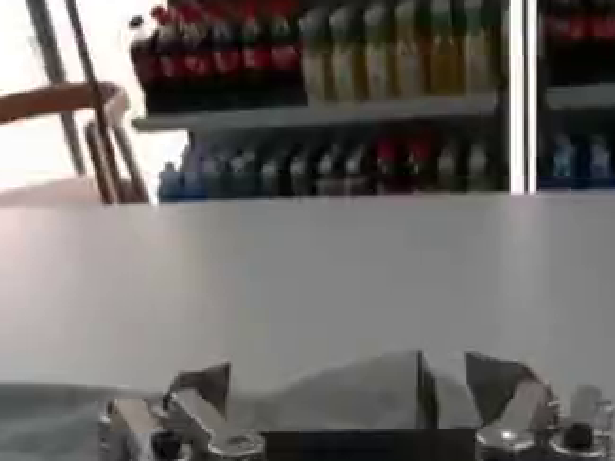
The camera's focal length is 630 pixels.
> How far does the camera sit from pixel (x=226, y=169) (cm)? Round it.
It's roughly 159 cm from the lens.
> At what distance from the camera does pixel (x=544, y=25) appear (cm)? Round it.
Maybe 119 cm.
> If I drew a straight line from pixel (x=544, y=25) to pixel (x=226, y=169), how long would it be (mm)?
Around 807 mm, point to point.
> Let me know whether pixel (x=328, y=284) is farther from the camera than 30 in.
No
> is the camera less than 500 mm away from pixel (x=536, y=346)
Yes
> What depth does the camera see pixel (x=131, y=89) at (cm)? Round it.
It's 227 cm away.
